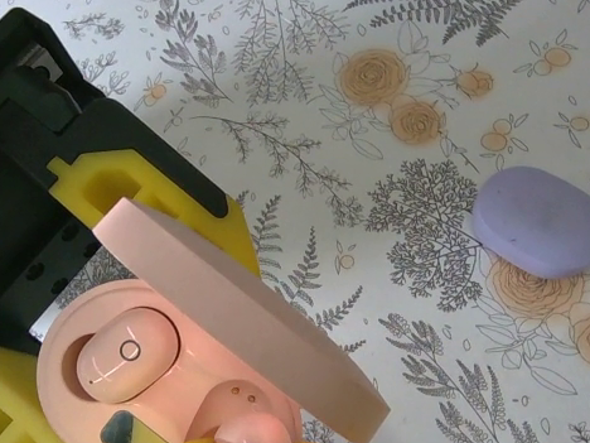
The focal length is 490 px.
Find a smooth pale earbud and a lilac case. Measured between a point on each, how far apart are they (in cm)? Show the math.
Smooth pale earbud: pixel (134, 350), depth: about 9.6 cm
Lilac case: pixel (542, 224), depth: about 22.0 cm
Difference across the image: about 15.9 cm
Depth difference = 22.0 - 9.6 = 12.4 cm
Distance = sqrt(difference across the image^2 + depth difference^2) = sqrt(15.9^2 + 12.4^2) = 20.2 cm
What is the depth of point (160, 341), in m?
0.097
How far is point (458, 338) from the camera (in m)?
0.240
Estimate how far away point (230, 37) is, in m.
0.328
